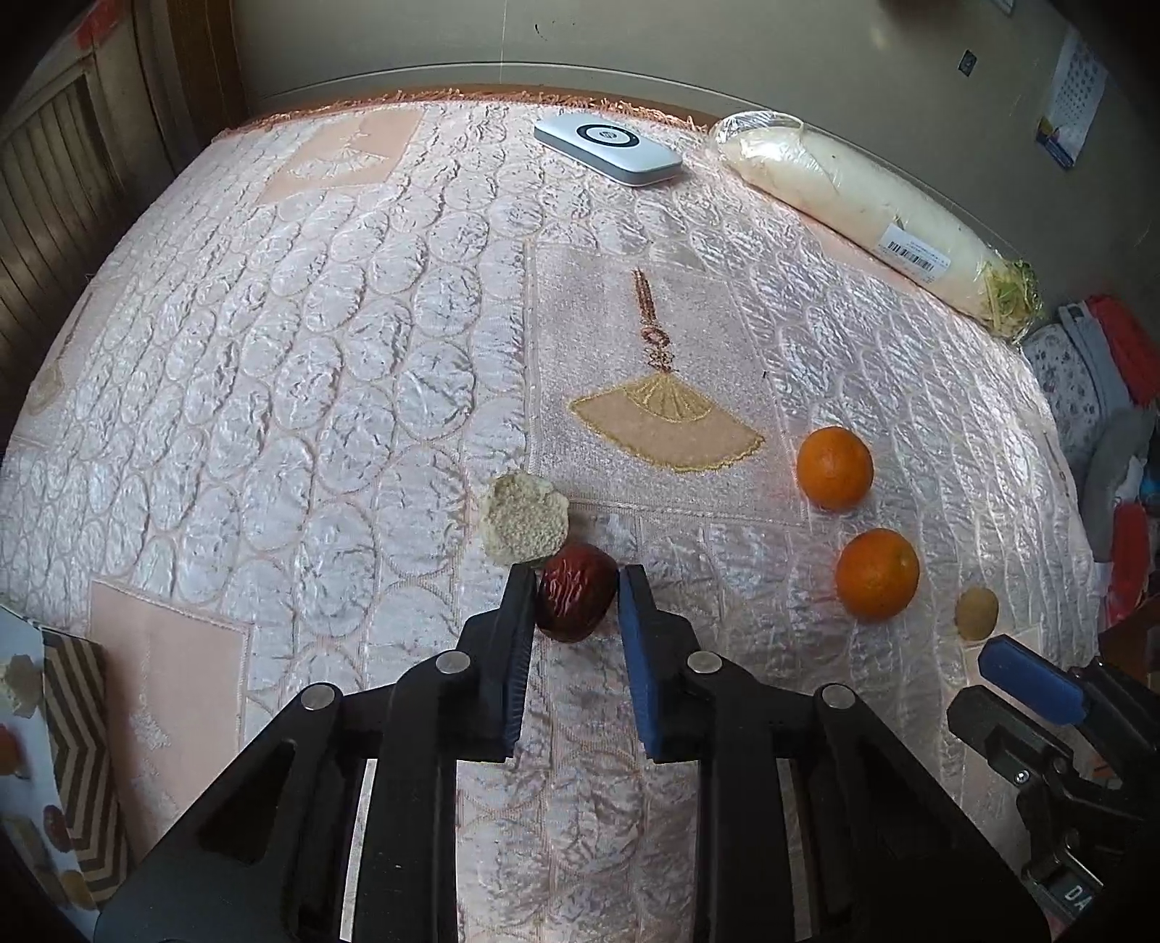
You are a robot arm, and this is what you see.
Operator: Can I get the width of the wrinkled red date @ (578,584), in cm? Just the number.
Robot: 2.0
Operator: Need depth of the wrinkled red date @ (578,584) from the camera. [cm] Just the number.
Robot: 11.7
